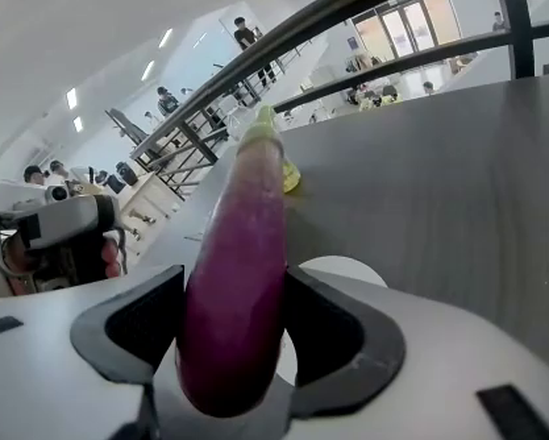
(1) How far back from the spot at [306, 11] is the spot at [105, 140] along the optical axis in inches?
Solution: 167.8 inches
(2) From the camera's viewpoint, is the spot at [294, 153] closer in than the spot at [128, 21]? Write 1 for yes and 0 for no.
Solution: 1
(3) how far away is the spot at [262, 30] from the camera in this shot
(in inches)
Solution: 145.9 inches
(4) Is the spot at [344, 157] less than 9 inches from the camera? Write 1 for yes and 0 for no.
Solution: 0
